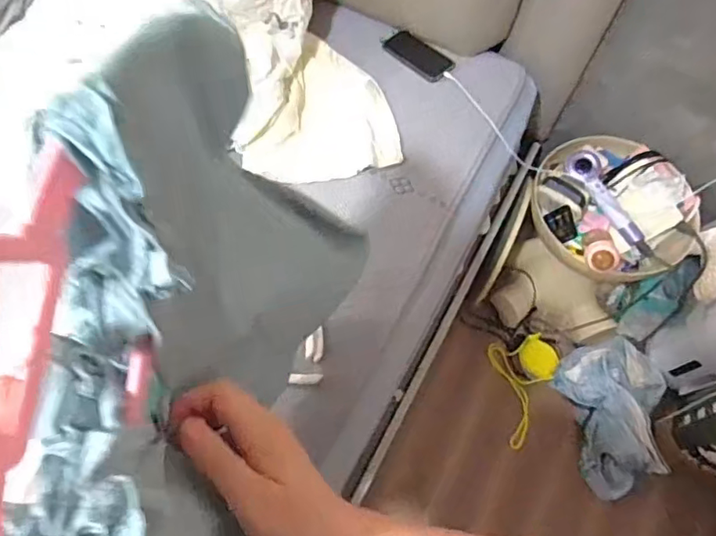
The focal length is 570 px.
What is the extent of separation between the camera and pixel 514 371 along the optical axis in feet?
4.84

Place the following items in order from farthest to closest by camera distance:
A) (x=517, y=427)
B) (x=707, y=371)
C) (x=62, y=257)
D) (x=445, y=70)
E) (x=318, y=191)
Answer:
(x=517, y=427) → (x=707, y=371) → (x=445, y=70) → (x=318, y=191) → (x=62, y=257)

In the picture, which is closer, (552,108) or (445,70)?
(445,70)

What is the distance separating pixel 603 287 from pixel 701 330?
0.34 metres

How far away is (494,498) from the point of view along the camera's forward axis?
1.35 m

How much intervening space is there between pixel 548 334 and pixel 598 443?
28.3cm

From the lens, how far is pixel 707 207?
1339 millimetres

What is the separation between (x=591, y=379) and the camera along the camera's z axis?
56.57 inches

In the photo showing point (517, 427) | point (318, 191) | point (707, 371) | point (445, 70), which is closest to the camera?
point (318, 191)

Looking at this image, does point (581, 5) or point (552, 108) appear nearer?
point (581, 5)

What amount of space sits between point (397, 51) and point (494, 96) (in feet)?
0.78

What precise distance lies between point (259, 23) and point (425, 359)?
0.72 m

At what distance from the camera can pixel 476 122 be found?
111.6cm

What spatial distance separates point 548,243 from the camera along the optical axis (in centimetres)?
126.2

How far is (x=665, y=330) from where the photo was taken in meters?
1.38

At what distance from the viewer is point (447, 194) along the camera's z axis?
1064 mm

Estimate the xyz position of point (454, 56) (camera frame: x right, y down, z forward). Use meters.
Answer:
(0.202, -0.446, 1.194)

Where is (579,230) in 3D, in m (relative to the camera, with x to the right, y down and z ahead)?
(0.502, -0.086, 1.305)

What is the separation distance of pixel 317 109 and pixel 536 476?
0.98m

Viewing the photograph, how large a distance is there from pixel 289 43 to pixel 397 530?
0.93 meters

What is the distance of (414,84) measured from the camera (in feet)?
3.81

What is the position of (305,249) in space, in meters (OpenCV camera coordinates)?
(-0.053, -0.019, 0.571)

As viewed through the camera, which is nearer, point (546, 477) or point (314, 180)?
point (314, 180)
